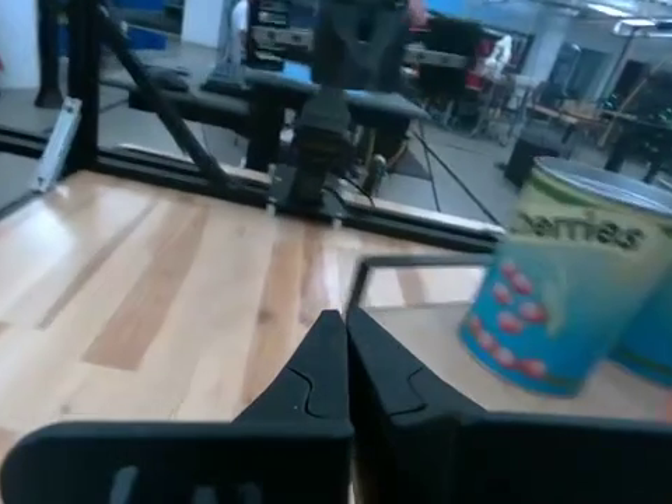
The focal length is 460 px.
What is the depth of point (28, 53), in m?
3.682
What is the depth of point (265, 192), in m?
0.736
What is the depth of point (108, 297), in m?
0.446
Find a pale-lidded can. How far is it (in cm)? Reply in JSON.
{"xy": [601, 226], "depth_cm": 18.1}
